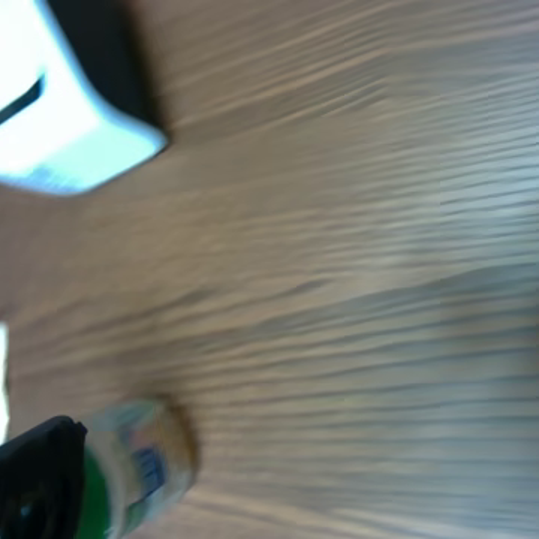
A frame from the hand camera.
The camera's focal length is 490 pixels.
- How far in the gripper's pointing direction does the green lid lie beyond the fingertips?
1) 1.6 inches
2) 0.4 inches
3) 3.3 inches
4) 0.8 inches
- 3
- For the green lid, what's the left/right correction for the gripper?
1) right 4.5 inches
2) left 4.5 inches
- 2
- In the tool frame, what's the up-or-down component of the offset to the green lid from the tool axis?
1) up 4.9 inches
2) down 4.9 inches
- 2
